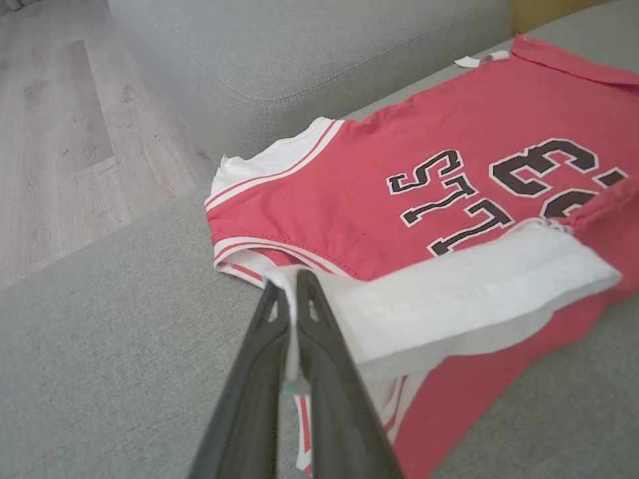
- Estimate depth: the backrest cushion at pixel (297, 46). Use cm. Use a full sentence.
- The camera sees the backrest cushion at pixel (297, 46) at a depth of 49 cm.
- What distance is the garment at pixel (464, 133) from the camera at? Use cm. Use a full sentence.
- The garment at pixel (464, 133) appears at a camera distance of 29 cm.
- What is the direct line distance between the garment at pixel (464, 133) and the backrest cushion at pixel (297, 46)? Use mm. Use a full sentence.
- Taking depth into account, the garment at pixel (464, 133) and the backrest cushion at pixel (297, 46) are 315 mm apart.
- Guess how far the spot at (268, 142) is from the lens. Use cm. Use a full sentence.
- In this image, the depth of the spot at (268, 142) is roughly 48 cm.
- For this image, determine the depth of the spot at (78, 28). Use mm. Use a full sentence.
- Measured from the camera, the spot at (78, 28) is 1700 mm away.
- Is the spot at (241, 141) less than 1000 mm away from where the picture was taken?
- Yes.
